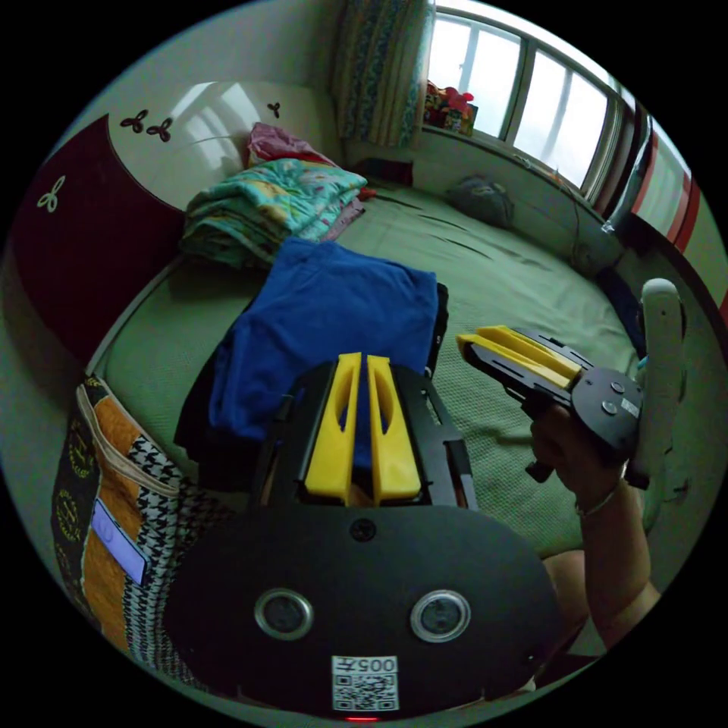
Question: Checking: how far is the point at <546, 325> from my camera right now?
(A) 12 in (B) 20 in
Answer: B

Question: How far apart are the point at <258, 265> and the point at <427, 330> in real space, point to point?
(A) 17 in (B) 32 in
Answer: A

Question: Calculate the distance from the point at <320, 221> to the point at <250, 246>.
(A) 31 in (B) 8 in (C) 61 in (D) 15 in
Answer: B

